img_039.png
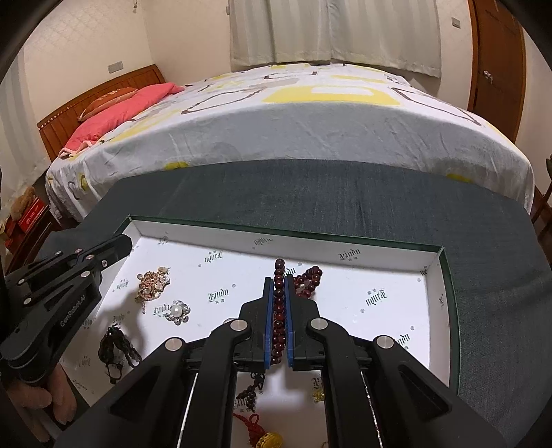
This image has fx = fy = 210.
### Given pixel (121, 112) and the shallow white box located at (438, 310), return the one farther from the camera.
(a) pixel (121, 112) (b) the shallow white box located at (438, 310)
a

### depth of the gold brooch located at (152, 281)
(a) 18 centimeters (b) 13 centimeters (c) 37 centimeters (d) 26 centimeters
a

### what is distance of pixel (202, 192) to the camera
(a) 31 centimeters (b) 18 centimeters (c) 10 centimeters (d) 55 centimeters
a

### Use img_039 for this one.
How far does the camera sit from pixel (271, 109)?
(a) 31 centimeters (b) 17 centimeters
a

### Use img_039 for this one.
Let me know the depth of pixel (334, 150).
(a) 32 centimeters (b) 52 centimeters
a

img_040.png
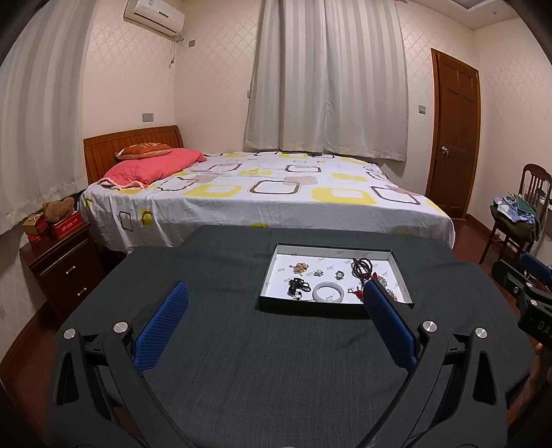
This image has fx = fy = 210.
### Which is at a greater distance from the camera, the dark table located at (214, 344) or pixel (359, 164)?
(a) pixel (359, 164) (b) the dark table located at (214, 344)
a

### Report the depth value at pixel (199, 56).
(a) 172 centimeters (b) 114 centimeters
a

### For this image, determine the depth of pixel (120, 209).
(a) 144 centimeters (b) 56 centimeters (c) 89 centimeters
c

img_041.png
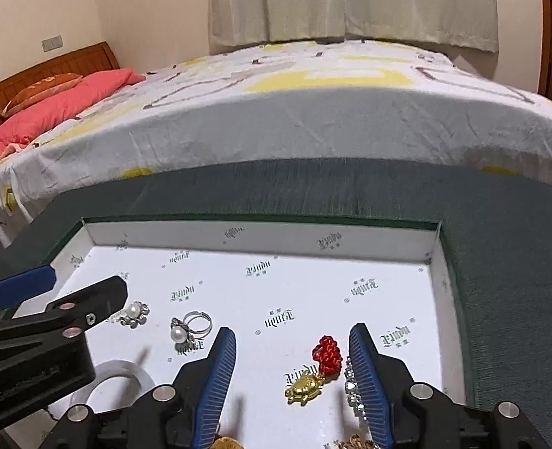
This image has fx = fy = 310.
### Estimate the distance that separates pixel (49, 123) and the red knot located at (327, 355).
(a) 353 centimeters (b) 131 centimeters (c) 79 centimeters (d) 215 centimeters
b

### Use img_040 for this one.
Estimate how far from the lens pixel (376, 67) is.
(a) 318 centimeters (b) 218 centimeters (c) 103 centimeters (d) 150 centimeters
d

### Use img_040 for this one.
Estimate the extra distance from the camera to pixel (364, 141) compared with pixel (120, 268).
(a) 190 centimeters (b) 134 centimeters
b

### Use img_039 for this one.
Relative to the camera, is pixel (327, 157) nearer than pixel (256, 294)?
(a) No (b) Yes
a

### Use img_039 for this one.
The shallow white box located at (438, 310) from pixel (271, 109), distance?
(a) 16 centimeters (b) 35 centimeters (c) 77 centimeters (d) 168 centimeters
b

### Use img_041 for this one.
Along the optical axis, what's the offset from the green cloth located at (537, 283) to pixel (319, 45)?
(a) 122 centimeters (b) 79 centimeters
a

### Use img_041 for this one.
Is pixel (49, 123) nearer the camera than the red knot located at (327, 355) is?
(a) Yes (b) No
b

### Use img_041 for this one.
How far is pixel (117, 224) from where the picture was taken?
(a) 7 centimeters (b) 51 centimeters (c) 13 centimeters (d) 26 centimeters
d

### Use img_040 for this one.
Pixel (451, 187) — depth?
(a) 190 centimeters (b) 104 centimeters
a

